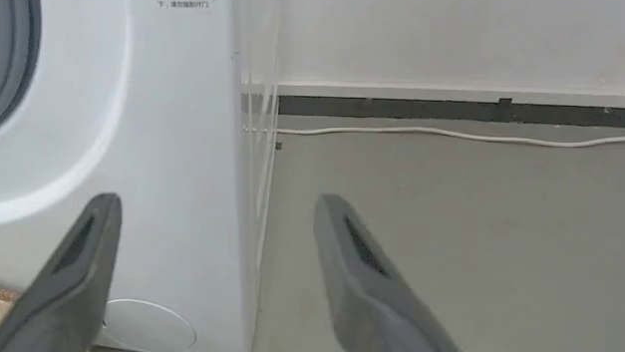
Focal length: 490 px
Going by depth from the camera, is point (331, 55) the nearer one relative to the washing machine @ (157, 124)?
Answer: No
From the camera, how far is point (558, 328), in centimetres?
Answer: It's 66.6cm away.
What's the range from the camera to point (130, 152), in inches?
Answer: I'd say 13.4in.
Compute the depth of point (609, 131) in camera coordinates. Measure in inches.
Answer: Close to 37.4in.
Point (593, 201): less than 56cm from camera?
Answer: No
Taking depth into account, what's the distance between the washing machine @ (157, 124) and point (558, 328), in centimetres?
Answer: The distance is about 57.1cm.
